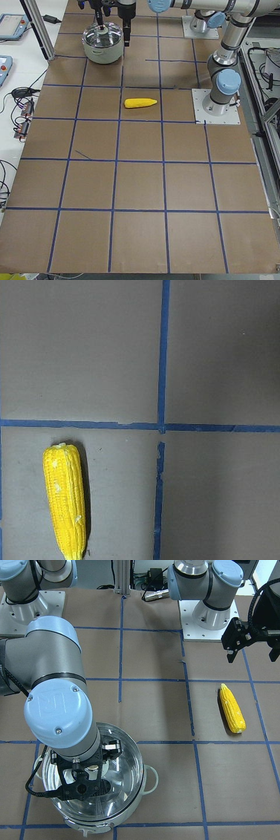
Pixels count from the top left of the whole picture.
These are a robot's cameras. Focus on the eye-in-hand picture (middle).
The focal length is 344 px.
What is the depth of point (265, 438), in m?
0.475
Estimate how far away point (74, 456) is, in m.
0.456
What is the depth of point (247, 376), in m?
0.466
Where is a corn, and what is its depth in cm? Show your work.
Pixel: (66, 504)
Edges: (49, 509), (84, 504)
Apparent size = sqrt((84 - 49)^2 + (509 - 504)^2) = 35 px
Real size: about 4.6 cm
Distance from the camera = focal length * real size / apparent size = 344 * 4.6 / 35 = 45.2 cm
